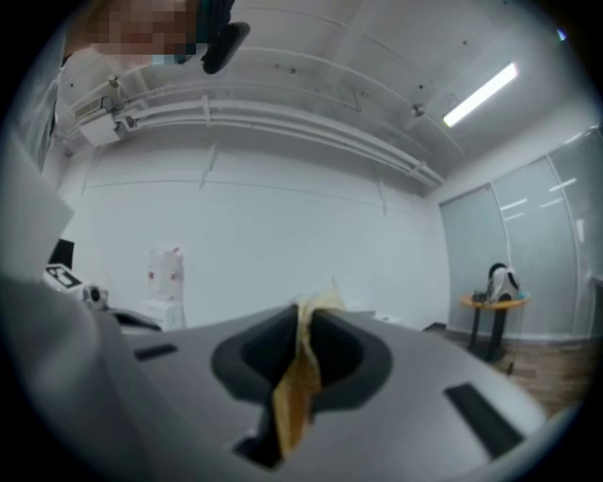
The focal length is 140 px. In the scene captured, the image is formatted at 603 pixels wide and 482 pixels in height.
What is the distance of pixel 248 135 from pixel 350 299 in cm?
258.9

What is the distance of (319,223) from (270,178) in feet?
2.647

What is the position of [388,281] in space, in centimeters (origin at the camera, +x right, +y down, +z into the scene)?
(115.6, 62.3, 175.4)

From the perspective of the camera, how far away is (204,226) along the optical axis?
1.290 m

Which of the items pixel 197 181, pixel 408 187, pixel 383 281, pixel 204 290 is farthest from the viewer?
pixel 408 187

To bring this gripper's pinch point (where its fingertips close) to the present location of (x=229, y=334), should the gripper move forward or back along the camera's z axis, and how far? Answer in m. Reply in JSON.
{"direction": "back", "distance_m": 0.044}

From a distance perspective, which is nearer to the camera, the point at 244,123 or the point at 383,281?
the point at 244,123

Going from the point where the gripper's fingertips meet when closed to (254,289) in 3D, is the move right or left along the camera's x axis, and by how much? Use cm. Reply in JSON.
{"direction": "left", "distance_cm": 48.9}

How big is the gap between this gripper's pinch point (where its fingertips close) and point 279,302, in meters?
1.403

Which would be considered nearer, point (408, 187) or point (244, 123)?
point (244, 123)

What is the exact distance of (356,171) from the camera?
2.043 meters

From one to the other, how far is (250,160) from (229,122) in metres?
0.518

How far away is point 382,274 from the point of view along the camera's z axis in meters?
1.746

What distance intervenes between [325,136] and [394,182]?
159.4cm

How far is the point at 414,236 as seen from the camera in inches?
82.62

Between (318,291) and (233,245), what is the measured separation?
3.342 feet

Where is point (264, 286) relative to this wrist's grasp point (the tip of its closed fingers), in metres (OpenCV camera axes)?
(-0.400, 0.450, 1.230)

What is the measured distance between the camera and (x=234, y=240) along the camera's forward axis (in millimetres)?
1349

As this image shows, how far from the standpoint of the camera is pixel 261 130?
177.7 cm

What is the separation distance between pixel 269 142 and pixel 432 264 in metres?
3.486

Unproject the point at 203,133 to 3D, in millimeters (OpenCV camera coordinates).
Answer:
(-1450, -1479, 1505)

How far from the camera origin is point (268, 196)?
5.077ft

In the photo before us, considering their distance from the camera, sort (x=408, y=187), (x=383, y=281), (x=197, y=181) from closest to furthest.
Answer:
(x=197, y=181), (x=383, y=281), (x=408, y=187)

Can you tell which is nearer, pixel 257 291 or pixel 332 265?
pixel 257 291

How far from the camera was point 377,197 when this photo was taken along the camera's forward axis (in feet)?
6.685

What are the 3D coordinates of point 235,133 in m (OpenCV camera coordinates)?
(-1.005, -1.479, 1.647)

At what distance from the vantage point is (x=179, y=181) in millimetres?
1281
